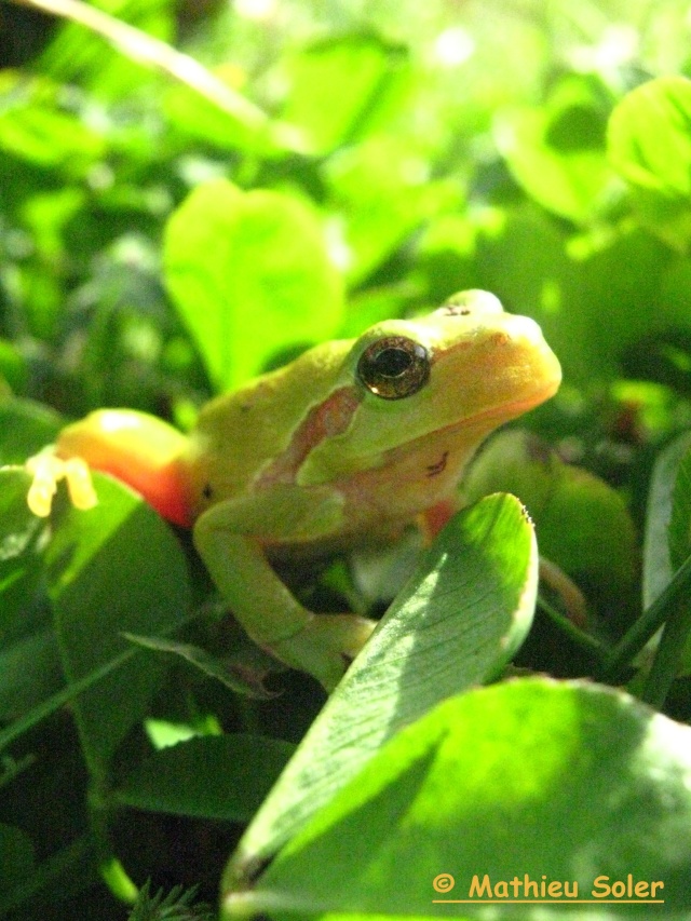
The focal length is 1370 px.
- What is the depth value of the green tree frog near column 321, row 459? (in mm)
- ~102 mm
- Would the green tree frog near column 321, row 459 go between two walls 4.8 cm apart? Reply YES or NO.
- YES
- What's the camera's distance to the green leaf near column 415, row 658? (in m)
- ~0.068 m
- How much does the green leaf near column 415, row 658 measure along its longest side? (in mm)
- ~22 mm
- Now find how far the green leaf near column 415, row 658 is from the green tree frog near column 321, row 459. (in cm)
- ~3.6 cm
